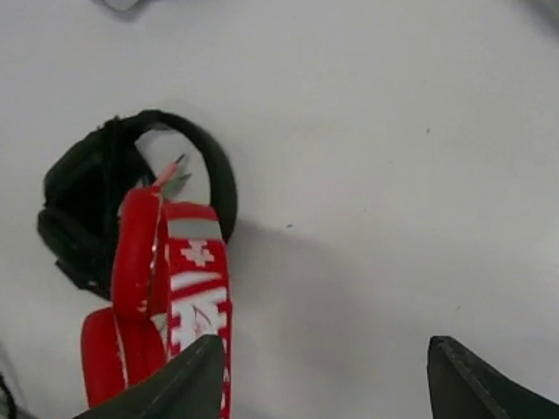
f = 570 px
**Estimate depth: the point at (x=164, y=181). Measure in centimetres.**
52.2 cm

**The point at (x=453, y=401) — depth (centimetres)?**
11.2 cm

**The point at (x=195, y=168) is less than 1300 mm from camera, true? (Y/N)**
Y

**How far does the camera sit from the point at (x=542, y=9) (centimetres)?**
38.7 cm

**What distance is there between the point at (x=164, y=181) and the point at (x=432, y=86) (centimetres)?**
24.8 cm

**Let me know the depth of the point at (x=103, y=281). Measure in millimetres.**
507 mm

